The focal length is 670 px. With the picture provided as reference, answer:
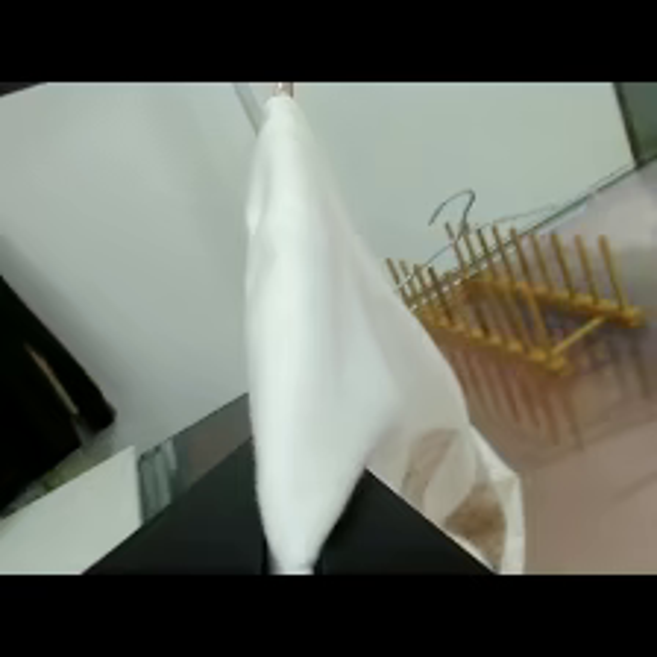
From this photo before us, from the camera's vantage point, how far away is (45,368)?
4.182 feet

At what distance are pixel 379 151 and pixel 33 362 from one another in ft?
2.402

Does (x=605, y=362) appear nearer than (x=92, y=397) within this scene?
Yes

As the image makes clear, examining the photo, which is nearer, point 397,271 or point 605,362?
point 605,362

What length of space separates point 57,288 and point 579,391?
2.882ft

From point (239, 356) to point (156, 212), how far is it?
0.305 metres

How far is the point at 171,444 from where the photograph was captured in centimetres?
106.5

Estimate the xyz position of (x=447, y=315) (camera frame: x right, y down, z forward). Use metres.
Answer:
(0.234, -0.071, 0.971)

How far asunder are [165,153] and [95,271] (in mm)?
240

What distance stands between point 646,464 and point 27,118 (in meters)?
0.985

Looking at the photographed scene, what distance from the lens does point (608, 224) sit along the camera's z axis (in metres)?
0.986

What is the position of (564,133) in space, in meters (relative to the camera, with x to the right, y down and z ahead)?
(0.459, -0.380, 1.109)

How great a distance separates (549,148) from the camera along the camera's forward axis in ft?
3.658

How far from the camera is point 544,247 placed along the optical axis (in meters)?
1.020

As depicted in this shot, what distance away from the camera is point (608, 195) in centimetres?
108.4

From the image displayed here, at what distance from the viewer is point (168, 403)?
4.272 feet

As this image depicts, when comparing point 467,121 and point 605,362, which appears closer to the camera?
point 605,362

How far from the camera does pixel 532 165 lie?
3.686 ft

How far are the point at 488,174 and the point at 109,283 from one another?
67.3 cm

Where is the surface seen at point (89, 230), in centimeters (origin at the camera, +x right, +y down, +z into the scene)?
(-33.4, -22.9, 114.6)

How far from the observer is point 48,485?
1.326m
